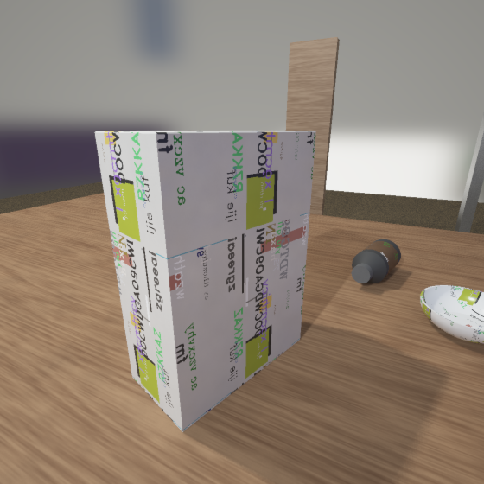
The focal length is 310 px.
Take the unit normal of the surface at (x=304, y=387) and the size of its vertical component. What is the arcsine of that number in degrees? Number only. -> 90
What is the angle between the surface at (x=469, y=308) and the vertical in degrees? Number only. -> 49
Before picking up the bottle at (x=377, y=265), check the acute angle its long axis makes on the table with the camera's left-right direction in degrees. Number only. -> 49
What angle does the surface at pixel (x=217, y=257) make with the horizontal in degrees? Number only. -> 90
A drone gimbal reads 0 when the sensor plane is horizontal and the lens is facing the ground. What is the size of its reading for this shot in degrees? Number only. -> 70
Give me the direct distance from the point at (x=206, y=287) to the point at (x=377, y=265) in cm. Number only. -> 35
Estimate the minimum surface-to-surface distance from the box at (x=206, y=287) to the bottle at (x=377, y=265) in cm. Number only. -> 17
